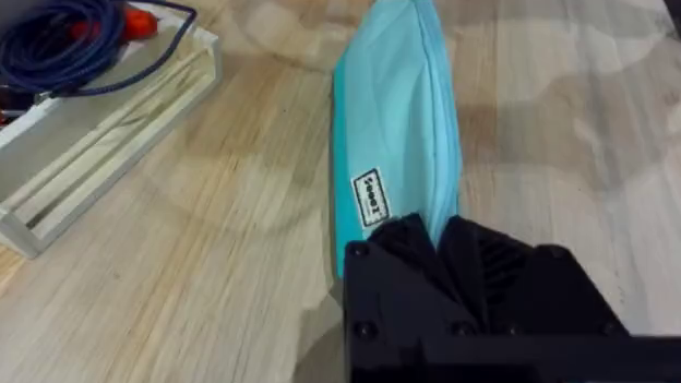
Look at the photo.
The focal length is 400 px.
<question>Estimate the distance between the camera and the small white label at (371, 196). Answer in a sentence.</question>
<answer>The range from the camera to the small white label at (371, 196) is 223 mm.</answer>
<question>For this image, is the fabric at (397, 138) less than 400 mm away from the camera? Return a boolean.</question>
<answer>true</answer>
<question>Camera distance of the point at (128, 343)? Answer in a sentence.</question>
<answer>Seen from the camera, the point at (128, 343) lies at a depth of 206 mm.</answer>
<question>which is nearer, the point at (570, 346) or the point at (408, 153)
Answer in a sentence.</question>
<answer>Of the point at (408, 153) and the point at (570, 346), the one nearer the lens is the point at (570, 346).</answer>
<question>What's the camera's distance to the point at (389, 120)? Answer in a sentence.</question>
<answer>From the look of it, the point at (389, 120) is 223 mm from the camera.</answer>
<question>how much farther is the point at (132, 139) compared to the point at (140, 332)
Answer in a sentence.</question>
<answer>The front-to-back separation from the point at (140, 332) back to the point at (132, 139) is 60 mm.</answer>
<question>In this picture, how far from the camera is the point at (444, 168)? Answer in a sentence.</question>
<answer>Measured from the camera, the point at (444, 168) is 188 mm away.</answer>
